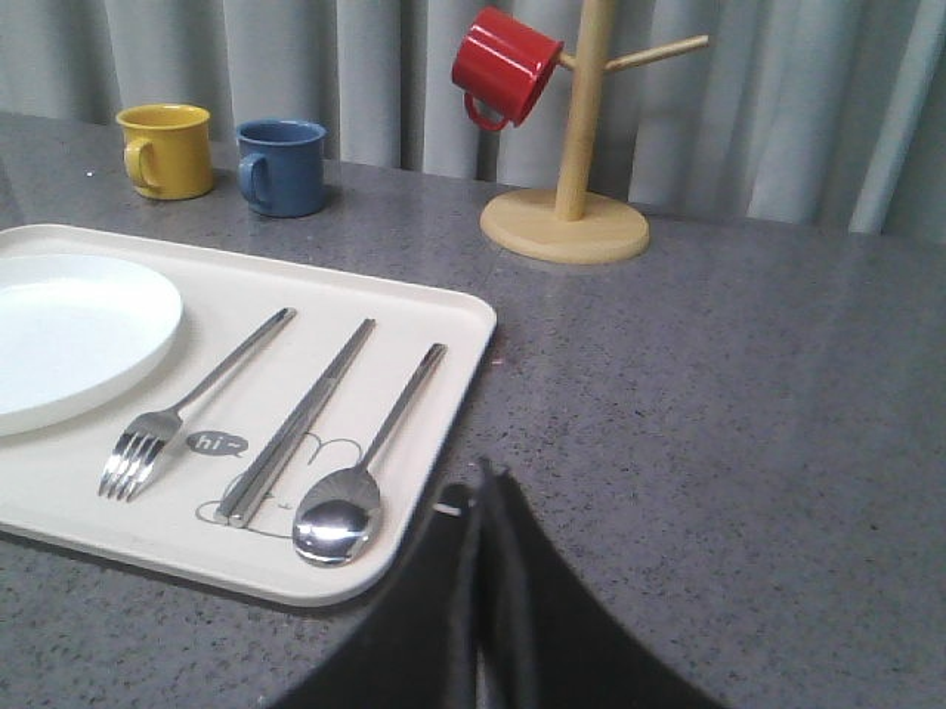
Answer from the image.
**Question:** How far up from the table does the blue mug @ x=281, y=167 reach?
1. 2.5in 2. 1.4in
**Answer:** 1

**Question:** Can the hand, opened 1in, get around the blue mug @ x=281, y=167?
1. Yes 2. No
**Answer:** 2

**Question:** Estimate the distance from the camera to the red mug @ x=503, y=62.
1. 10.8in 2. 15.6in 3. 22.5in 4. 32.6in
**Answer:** 3

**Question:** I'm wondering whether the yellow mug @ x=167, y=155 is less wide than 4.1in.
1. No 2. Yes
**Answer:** 2

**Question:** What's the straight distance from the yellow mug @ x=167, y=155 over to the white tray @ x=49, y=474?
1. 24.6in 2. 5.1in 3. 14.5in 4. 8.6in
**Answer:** 3

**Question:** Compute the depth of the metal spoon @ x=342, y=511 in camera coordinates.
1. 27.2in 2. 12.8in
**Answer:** 2

